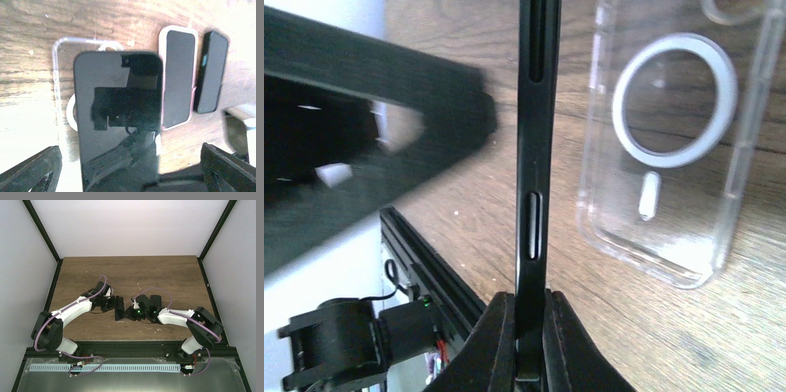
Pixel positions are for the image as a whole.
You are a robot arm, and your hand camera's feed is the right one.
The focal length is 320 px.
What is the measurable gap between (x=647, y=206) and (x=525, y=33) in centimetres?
11.3

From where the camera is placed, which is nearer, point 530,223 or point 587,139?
point 530,223

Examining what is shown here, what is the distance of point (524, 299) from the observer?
0.079 meters

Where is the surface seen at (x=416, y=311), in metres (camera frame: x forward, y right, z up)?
(0.374, -0.127, -0.136)

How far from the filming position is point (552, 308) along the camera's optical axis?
0.079 metres

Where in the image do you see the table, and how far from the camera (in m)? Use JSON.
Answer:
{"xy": [452, 41], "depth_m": 0.304}

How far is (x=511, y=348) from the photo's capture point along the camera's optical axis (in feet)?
0.212

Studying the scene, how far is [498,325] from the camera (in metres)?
0.070

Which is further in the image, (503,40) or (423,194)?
(423,194)

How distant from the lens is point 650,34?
0.144 metres

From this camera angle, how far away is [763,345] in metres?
0.120

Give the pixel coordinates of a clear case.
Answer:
(672,139)

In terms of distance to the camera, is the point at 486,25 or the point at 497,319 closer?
the point at 497,319

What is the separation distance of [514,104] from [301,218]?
0.195 meters

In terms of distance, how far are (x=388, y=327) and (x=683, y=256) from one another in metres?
0.325

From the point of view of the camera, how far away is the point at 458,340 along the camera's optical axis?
33.4cm

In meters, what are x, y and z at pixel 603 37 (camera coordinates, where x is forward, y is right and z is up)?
(0.165, 0.042, 0.082)

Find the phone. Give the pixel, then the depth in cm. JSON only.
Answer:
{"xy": [533, 163], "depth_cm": 7.1}

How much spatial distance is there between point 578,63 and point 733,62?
8.2 centimetres

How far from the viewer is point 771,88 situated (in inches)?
4.34
